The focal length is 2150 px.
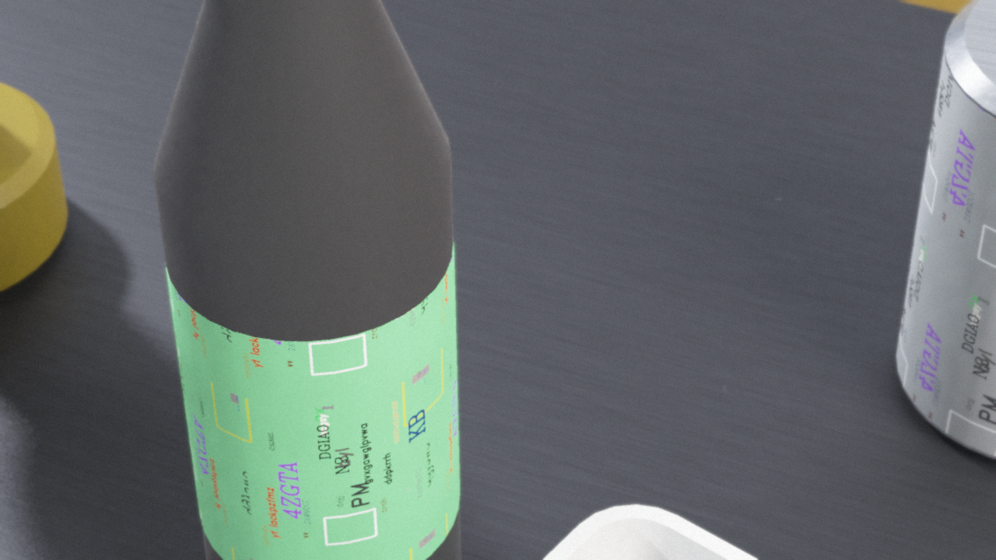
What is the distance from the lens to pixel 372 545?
0.467 meters

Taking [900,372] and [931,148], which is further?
[900,372]

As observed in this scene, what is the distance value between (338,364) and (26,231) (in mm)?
205

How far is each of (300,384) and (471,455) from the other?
0.448 feet

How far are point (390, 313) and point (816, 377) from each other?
19.2 cm

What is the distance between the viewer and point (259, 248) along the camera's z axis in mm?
411

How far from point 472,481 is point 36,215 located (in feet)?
0.499

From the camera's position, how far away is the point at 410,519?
0.469 metres

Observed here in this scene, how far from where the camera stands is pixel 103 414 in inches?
22.67

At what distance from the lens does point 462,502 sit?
55.0 centimetres

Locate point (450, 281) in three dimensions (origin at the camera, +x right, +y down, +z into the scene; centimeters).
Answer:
(-1.0, 0.0, 44.7)

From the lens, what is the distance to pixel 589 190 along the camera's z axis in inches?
25.55

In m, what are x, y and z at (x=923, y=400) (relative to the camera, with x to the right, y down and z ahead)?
(0.112, 0.032, 0.565)

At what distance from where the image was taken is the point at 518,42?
27.94 inches

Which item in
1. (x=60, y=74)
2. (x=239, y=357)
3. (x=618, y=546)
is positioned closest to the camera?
(x=239, y=357)

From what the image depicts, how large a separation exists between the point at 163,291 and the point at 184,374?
16.3 cm

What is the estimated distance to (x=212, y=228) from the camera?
1.356 ft

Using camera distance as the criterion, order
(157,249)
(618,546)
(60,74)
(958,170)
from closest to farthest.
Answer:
(618,546)
(958,170)
(157,249)
(60,74)

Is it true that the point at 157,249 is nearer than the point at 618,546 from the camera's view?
No

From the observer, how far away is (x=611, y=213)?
2.101 feet

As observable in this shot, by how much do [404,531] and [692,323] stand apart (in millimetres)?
158

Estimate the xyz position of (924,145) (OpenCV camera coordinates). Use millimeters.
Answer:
(132, -42, 665)
